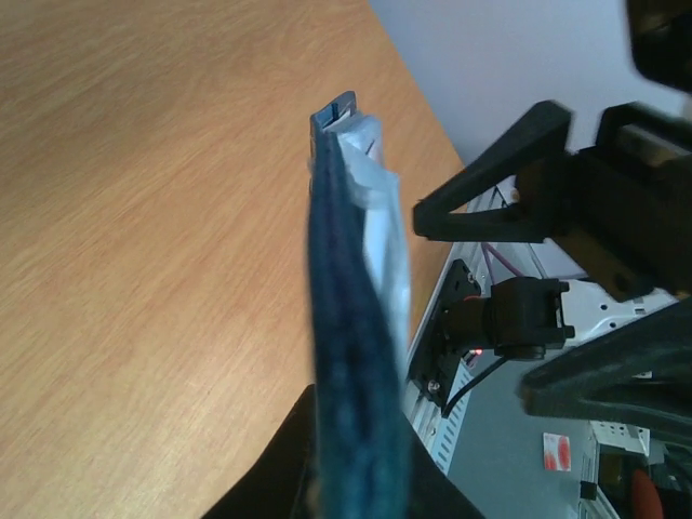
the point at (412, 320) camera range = 0.505 m
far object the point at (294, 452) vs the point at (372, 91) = the point at (372, 91)
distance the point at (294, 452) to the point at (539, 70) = 0.639 m
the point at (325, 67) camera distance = 0.481 m
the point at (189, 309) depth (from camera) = 0.319 m
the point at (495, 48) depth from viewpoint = 0.569 m
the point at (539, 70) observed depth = 0.568 m
